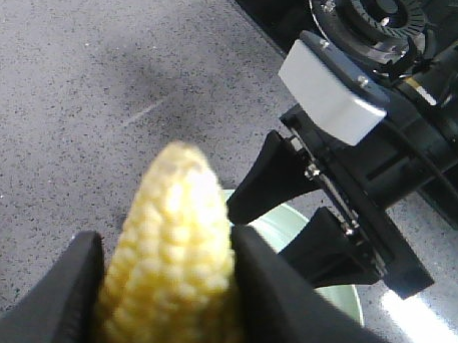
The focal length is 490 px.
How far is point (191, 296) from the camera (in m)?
0.086
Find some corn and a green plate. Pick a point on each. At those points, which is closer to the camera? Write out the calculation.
Corn: at (167, 331), depth ≈ 8.3 cm
Green plate: at (281, 224), depth ≈ 44.6 cm
Comparison: 8.3 < 44.6
Answer: corn
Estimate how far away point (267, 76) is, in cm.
55.8
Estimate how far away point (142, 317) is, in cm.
8.2
